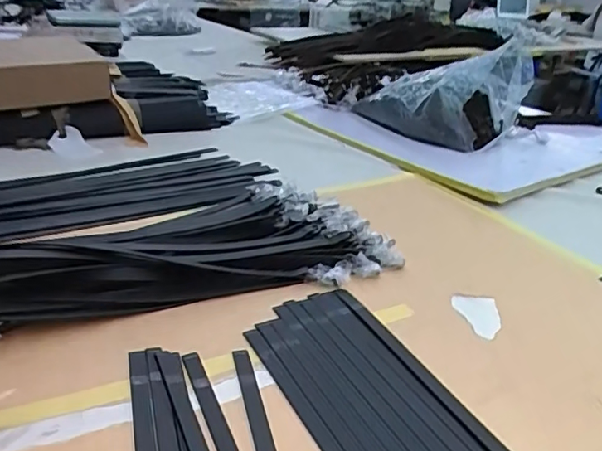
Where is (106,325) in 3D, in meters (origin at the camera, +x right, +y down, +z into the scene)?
(-0.202, 0.104, 0.569)

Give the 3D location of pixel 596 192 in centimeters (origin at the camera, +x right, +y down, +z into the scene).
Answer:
(54.8, -6.1, 101.4)

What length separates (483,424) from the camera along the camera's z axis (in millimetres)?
483

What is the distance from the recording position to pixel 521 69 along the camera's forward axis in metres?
1.29

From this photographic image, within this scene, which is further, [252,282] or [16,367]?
[252,282]

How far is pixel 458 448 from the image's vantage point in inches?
17.78

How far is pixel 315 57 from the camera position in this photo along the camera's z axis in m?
2.07

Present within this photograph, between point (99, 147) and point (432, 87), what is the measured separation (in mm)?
737

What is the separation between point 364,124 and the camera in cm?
132.6

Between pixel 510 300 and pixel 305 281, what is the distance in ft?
0.82

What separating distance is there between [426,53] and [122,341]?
1913mm

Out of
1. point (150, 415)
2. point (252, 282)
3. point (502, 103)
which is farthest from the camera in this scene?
point (502, 103)

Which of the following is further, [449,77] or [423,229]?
[449,77]

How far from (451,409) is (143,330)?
0.31m

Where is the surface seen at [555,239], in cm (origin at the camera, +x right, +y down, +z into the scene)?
(40.3, 2.2, 86.7)

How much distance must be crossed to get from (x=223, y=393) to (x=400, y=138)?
2.851 ft

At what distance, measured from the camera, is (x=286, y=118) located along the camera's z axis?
4.493ft

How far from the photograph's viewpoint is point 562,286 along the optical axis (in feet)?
2.33

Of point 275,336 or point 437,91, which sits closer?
point 275,336

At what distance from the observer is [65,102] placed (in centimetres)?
111.1

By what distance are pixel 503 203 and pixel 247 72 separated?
141.4cm

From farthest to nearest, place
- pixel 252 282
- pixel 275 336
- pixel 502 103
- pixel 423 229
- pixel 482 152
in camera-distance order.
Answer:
pixel 502 103, pixel 482 152, pixel 423 229, pixel 252 282, pixel 275 336

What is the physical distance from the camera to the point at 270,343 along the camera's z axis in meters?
0.56
